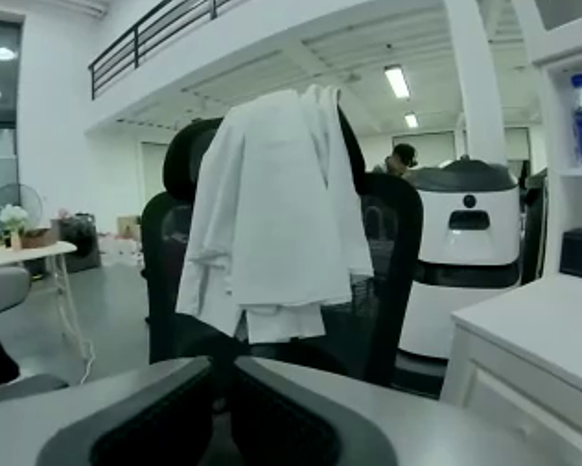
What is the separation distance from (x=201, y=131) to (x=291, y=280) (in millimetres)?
336

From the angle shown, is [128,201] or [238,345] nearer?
[238,345]

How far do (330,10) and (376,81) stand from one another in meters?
2.079

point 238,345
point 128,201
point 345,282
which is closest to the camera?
point 345,282

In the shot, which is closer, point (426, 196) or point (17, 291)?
point (17, 291)

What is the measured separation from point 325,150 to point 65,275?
1.711 metres

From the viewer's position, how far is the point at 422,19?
7.714 ft

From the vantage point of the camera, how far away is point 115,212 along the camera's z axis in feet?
13.812

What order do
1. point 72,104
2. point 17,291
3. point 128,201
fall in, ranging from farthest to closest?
point 128,201
point 72,104
point 17,291

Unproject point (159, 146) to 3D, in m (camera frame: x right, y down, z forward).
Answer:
(-2.661, -1.804, 5.055)

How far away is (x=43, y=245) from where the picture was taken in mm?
1278

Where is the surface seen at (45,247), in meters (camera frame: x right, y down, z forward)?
(-1.485, 0.114, 1.266)

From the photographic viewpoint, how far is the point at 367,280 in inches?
17.64

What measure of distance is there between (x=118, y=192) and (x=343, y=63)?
420.1cm

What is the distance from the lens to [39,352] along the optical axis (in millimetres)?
1288

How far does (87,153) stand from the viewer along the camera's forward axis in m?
3.577

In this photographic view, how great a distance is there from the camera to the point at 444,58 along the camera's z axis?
305.6 centimetres

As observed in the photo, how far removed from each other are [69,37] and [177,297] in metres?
5.100

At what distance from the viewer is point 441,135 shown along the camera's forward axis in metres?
4.620

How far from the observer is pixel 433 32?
2554mm

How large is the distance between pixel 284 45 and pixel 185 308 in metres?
2.836

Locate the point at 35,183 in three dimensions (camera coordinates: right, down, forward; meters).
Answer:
(-3.573, -0.691, 2.814)

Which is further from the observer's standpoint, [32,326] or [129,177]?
[129,177]
